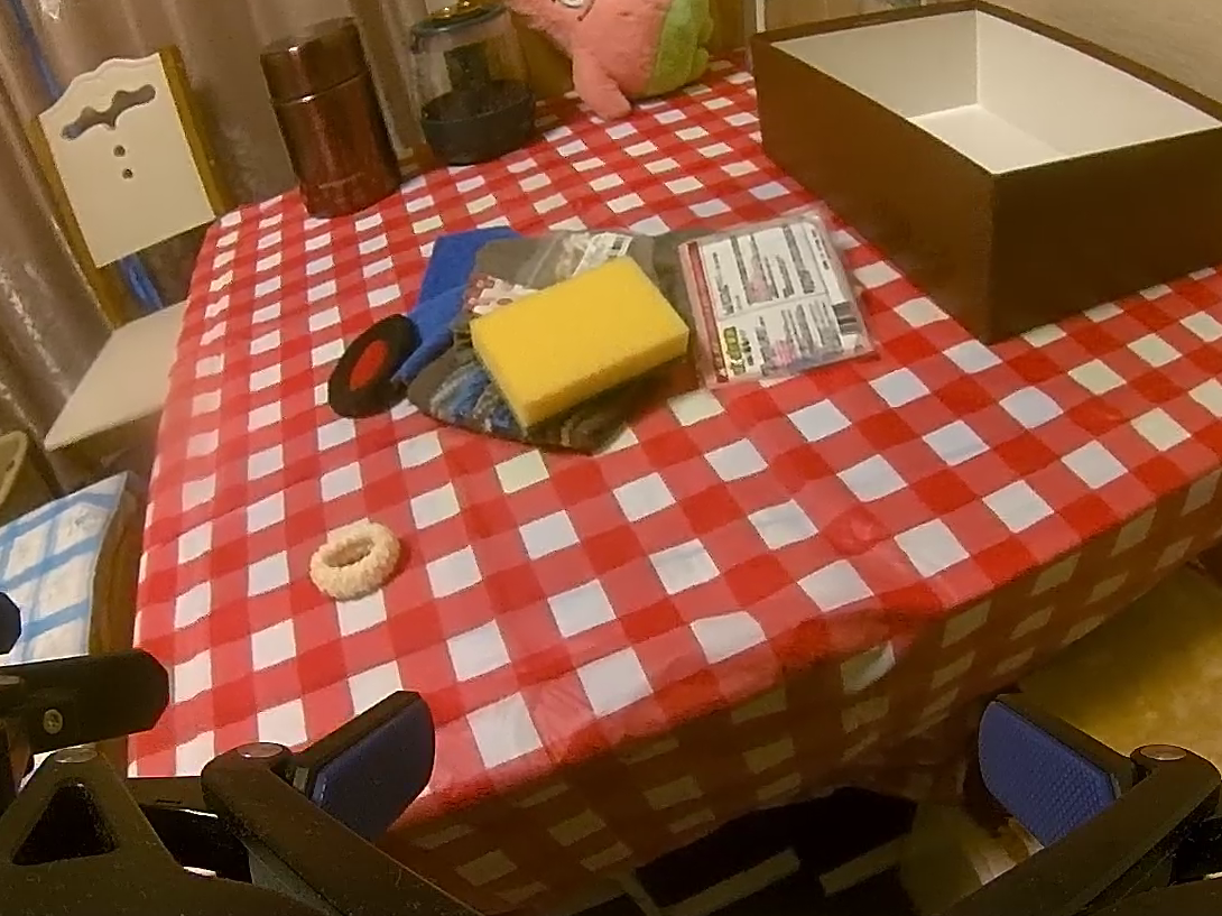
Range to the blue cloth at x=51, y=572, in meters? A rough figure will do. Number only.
0.86

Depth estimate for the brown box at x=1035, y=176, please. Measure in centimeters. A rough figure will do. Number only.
41

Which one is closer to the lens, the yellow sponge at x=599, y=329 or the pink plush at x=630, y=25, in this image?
yellow sponge

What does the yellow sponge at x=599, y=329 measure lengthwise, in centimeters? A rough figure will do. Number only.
11

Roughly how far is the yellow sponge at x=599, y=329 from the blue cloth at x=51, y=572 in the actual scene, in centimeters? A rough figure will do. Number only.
92

